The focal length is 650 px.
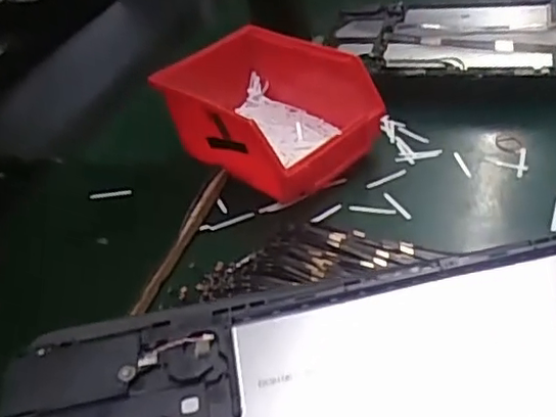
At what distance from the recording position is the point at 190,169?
511 mm

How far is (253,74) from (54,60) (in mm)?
580

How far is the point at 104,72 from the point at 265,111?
577 mm

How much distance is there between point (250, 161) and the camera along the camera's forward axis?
0.456m

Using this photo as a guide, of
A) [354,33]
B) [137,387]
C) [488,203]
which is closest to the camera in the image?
[137,387]

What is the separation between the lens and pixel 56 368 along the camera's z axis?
189 millimetres

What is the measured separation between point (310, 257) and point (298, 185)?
0.185 feet

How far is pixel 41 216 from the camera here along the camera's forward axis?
446 millimetres

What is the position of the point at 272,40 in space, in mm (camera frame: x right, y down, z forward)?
(-4, -135, 519)

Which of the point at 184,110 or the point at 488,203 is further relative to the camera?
the point at 184,110

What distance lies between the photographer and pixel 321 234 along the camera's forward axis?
1.387ft

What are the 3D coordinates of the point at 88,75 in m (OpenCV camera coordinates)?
(-0.299, -0.211, 1.033)

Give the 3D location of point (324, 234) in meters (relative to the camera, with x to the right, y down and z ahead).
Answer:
(0.030, 0.017, 0.423)

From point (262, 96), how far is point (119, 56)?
55.6 cm

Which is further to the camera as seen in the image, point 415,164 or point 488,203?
point 415,164

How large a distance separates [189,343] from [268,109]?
0.376m

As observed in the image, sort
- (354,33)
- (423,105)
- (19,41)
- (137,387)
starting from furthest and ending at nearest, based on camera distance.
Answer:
(19,41), (354,33), (423,105), (137,387)

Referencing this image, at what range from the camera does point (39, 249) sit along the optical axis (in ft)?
1.404

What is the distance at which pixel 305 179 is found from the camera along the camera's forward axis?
0.433 m

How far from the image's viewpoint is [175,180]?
49.3cm

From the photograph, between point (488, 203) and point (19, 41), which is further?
point (19, 41)

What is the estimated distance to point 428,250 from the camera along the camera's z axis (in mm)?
397

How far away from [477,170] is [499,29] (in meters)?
0.191
